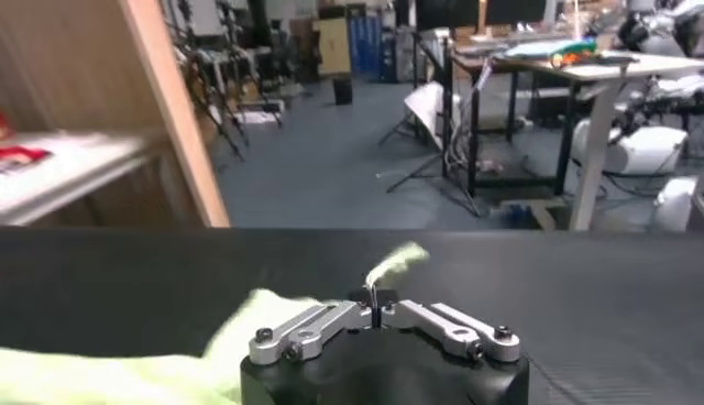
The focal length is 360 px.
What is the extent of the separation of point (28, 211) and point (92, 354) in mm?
541

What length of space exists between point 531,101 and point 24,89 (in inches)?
139.60

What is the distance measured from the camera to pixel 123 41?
1.200m

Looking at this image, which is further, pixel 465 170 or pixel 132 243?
pixel 465 170

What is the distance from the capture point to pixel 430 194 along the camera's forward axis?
7.707 ft

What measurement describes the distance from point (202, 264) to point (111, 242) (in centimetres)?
16.8

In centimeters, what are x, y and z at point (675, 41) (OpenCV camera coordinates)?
(155.1, -80.9, 173.3)

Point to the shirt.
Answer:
(110, 374)

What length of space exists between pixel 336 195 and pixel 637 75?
1.749 metres

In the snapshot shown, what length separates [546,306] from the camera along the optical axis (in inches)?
11.88

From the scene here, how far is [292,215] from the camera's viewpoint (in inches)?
91.28

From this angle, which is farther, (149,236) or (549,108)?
(549,108)

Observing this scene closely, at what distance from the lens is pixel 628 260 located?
0.340 meters

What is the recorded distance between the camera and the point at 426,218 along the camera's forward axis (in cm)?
207.5

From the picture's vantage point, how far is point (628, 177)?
2157mm

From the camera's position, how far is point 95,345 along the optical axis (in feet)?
1.037

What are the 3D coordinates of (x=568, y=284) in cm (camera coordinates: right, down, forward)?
(19.1, 6.7, 32.1)

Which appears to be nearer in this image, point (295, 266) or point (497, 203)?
point (295, 266)
